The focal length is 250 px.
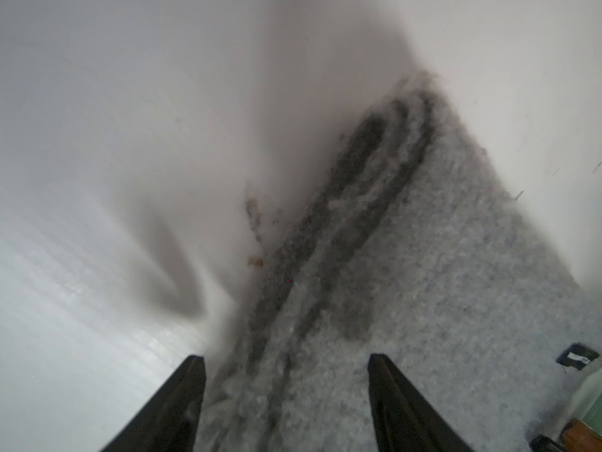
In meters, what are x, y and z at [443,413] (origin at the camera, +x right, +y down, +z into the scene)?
(0.080, 0.098, 0.149)

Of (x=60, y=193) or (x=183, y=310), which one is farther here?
(x=183, y=310)

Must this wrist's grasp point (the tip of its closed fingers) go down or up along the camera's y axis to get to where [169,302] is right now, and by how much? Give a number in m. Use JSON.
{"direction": "up", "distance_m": 0.020}

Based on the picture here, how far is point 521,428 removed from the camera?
21.2cm

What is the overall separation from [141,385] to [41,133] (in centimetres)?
9.6

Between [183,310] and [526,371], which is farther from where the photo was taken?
[526,371]

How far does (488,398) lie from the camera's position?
168 mm

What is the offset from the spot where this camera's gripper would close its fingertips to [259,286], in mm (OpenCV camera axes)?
(-15, -22, 22)

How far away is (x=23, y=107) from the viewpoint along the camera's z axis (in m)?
0.067

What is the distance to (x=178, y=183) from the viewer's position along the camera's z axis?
91mm

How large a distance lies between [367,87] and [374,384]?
0.113 meters

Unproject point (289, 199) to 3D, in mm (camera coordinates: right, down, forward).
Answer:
(-6, -11, 113)

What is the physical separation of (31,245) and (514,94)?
243 mm

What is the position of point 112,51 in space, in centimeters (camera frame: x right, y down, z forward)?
(-5.7, -4.9, 7.3)

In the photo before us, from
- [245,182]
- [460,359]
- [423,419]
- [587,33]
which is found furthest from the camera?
[587,33]

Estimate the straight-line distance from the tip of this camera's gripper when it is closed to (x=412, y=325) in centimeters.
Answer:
6.2

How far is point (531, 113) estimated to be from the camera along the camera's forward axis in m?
0.170

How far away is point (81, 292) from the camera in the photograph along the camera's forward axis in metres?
0.086

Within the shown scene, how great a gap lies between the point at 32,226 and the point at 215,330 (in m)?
0.074

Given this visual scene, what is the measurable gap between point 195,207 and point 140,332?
52 millimetres

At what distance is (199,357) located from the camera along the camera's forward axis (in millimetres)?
91

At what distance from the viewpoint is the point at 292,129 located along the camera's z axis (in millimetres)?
104

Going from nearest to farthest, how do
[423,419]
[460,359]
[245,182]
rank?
[423,419] → [245,182] → [460,359]

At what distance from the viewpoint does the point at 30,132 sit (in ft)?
0.227

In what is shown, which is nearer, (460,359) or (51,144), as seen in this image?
(51,144)

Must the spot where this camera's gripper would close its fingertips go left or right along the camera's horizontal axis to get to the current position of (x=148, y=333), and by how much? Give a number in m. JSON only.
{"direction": "left", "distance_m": 0.057}

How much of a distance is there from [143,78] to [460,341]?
0.176m
